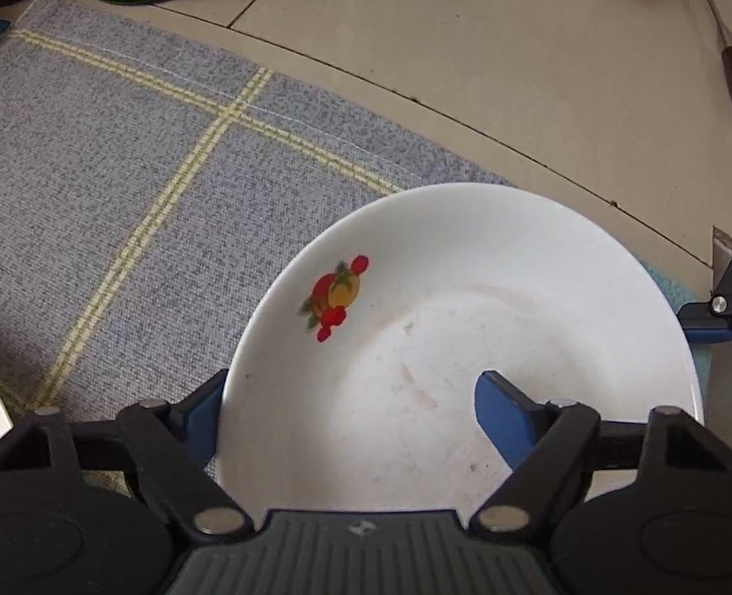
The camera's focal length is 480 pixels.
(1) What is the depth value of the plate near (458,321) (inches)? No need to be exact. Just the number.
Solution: 7
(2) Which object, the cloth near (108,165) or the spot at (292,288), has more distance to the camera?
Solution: cloth near (108,165)
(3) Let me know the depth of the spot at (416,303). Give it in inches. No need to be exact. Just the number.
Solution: 7
